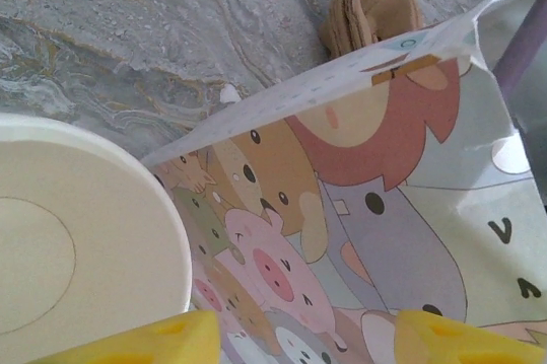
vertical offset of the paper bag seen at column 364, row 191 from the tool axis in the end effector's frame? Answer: 0.8 inches up
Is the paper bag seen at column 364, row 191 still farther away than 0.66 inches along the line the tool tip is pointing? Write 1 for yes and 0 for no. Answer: 1
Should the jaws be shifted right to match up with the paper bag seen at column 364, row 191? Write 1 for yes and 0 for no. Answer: 1
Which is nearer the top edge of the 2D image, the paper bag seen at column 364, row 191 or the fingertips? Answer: the paper bag seen at column 364, row 191
